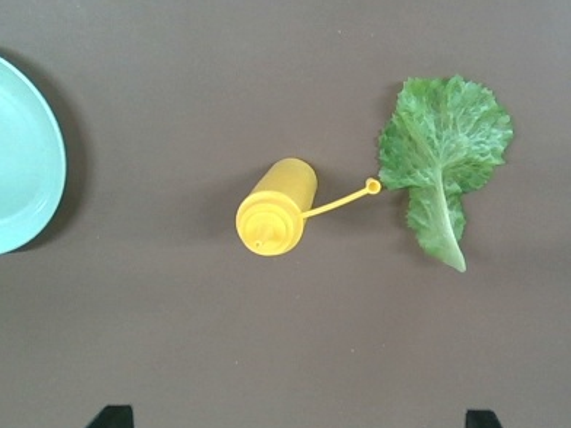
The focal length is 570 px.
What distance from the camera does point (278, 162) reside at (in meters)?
0.51

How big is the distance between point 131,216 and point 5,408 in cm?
27.1

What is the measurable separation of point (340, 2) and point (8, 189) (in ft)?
1.17

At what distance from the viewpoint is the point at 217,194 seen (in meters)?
0.54

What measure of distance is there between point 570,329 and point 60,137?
1.692ft

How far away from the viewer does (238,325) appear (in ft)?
1.89

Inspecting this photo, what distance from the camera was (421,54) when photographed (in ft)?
1.59

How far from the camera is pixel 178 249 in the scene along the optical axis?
562 mm

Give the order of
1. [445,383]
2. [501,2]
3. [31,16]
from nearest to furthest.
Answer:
[501,2]
[31,16]
[445,383]

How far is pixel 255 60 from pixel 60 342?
0.35 m

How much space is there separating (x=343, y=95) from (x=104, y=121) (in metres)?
0.22

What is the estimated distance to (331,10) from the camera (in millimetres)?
485

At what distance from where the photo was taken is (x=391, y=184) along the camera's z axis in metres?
0.50

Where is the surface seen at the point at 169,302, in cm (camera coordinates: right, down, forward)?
(-11.5, 8.8, 57.8)

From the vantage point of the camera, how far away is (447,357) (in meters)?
0.56

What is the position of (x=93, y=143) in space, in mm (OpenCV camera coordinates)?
(-177, -66, 543)

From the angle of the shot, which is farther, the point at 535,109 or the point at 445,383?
the point at 445,383

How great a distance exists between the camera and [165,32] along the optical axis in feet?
1.67

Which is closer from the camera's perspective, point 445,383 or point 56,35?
point 56,35

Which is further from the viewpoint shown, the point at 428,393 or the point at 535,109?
the point at 428,393

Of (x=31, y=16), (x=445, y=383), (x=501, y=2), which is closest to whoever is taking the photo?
(x=501, y=2)

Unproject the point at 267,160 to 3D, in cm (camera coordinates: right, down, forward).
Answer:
(-1.6, -4.9, 52.7)

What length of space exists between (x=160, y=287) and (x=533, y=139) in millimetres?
385
